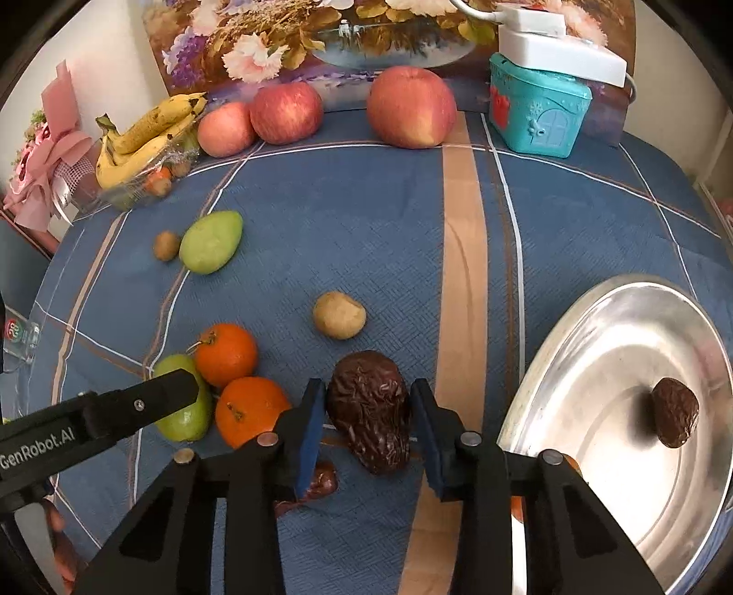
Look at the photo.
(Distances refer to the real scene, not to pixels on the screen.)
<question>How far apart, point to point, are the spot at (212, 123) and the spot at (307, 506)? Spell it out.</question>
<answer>thirty-five centimetres</answer>
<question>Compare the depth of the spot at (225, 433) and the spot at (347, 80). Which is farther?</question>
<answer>the spot at (347, 80)</answer>
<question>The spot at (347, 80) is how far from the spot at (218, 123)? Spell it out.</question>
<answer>fifteen centimetres</answer>
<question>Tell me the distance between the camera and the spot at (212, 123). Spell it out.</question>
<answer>twenty-two centimetres</answer>
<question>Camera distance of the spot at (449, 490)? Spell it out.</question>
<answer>six centimetres</answer>
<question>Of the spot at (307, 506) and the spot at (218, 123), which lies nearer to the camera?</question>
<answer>the spot at (307, 506)</answer>
